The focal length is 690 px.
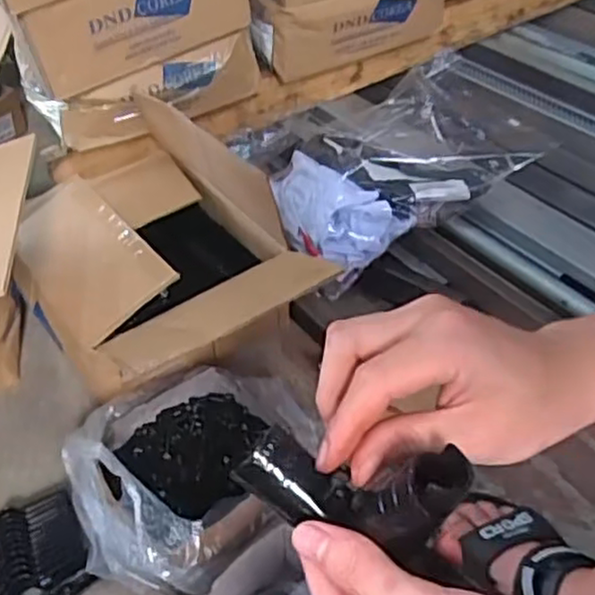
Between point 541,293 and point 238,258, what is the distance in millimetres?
397

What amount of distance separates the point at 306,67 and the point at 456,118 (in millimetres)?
254

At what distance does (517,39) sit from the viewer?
1.325 metres

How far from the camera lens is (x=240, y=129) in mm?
1107

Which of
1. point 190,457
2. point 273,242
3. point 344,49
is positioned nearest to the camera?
point 190,457

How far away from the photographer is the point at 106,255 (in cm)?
83.4

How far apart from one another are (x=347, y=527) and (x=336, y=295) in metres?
0.643

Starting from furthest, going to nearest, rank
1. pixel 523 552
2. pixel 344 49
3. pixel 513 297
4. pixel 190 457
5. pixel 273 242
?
pixel 344 49 > pixel 513 297 > pixel 273 242 > pixel 190 457 > pixel 523 552

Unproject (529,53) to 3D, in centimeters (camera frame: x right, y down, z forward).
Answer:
(42.2, -45.2, 129.3)

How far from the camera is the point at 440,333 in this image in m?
0.324

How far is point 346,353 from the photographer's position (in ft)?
1.125

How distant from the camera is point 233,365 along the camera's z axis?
94.7 centimetres

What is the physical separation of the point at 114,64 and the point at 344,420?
715mm

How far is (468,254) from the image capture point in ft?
3.255

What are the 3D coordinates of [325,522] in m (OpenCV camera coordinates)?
(0.011, 0.099, 0.322)

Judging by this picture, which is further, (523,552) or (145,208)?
(145,208)

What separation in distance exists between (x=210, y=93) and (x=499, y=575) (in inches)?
27.68

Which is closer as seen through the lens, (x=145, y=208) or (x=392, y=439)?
(x=392, y=439)

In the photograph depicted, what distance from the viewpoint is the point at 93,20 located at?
32.24 inches

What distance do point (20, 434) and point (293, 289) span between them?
395 millimetres

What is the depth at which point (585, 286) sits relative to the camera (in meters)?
0.936

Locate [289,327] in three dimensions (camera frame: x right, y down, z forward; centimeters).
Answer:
(-1.3, 3.8, 94.8)

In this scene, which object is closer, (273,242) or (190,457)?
(190,457)
